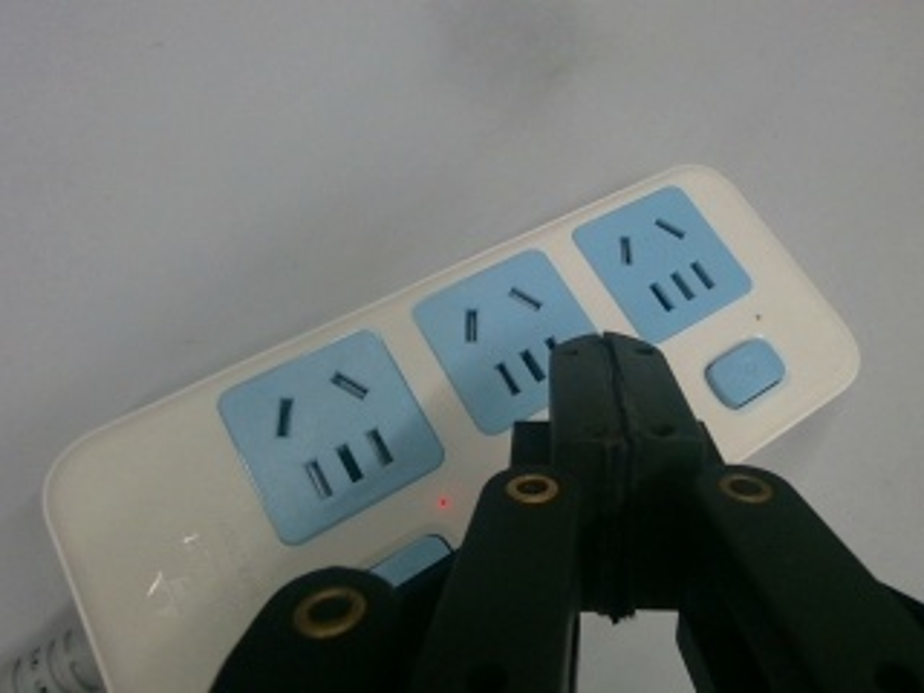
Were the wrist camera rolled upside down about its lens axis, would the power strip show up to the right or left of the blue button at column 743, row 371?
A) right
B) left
A)
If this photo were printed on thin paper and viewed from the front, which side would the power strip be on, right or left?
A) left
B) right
A)
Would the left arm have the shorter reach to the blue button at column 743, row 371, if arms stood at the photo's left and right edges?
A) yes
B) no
B)
